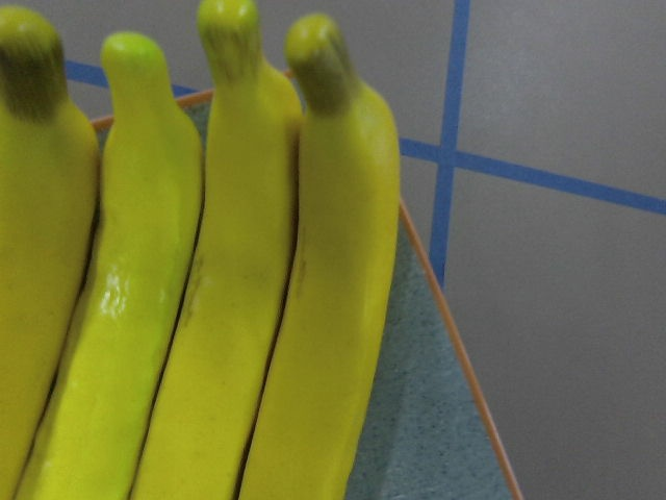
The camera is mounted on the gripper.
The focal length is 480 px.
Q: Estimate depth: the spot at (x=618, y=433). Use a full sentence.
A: The depth of the spot at (x=618, y=433) is 11.3 inches.
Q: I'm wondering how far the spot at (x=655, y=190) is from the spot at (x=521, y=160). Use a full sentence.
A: Measured point to point, the spot at (x=521, y=160) and the spot at (x=655, y=190) are 3.9 inches apart.
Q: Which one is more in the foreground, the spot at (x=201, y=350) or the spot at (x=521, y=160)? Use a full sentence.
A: Between the spot at (x=201, y=350) and the spot at (x=521, y=160), the one that comes first in depth is the spot at (x=201, y=350).
